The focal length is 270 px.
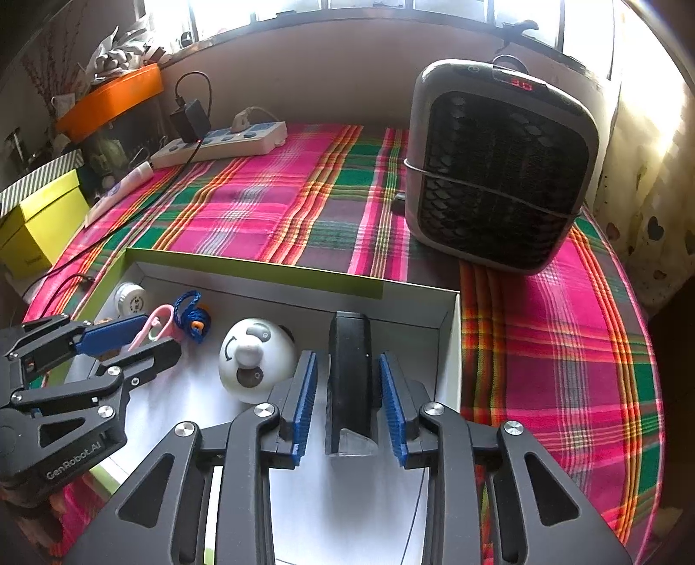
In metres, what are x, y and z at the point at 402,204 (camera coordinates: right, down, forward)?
(0.049, -0.074, 0.215)

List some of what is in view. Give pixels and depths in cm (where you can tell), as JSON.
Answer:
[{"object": "orange bin", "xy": [113, 98]}, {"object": "blue cord", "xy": [191, 311]}, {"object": "white round toy", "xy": [254, 359], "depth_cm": 11.8}, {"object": "grey fan heater", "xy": [500, 165], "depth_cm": 11.4}, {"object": "yellow box", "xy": [39, 222]}]

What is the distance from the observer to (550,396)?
115 millimetres

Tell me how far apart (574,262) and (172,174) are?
0.527 metres

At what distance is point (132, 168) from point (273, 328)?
54.5 cm

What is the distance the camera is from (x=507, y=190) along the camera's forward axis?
12.1cm

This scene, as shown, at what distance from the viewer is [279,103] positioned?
15.43 inches

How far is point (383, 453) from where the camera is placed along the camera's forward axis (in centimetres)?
10.8

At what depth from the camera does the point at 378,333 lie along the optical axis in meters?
0.147

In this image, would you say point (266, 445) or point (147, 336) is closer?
point (266, 445)

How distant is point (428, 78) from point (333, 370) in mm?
157

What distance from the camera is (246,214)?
22.6 cm

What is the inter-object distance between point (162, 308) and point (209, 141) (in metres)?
0.308

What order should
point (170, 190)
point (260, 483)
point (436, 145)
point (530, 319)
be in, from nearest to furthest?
point (260, 483), point (436, 145), point (530, 319), point (170, 190)

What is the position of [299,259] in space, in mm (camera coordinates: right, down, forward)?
(-33, -23, 187)

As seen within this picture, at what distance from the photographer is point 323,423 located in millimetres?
119

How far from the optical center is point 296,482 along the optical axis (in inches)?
3.98
